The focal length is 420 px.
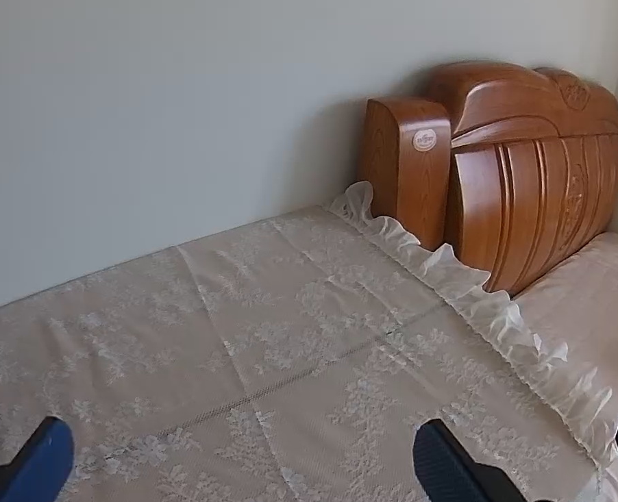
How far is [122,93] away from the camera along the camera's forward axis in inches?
18.33

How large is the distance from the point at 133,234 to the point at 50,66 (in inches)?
10.38

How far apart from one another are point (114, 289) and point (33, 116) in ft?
0.828

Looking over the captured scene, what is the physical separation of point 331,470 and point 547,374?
293 millimetres

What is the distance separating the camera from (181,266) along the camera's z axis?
56.3 centimetres

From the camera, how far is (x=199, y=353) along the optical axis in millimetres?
435

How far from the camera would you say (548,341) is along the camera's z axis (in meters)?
0.944

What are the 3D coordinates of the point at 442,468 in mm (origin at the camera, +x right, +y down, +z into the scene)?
(36, 53, 93)

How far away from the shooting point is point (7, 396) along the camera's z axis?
349mm

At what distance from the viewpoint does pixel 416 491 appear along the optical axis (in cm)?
32.7

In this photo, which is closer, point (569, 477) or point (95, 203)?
point (569, 477)

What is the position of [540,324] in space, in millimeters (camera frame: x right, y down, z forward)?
(624, 168, 992)

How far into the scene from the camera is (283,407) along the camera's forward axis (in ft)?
1.278

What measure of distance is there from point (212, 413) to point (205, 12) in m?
0.482

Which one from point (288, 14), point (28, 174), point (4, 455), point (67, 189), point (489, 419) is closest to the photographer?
point (4, 455)

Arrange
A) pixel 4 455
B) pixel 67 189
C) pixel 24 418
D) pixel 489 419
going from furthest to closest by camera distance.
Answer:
1. pixel 67 189
2. pixel 489 419
3. pixel 24 418
4. pixel 4 455

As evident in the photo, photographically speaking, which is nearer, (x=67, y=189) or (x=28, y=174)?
(x=28, y=174)

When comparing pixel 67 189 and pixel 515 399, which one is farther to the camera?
pixel 67 189

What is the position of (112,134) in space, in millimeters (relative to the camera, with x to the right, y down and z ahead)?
(-241, -155, 480)

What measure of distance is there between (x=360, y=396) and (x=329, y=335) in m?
0.087

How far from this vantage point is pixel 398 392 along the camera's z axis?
418mm

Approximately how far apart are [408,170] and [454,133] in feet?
0.444

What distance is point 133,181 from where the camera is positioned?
0.525 meters
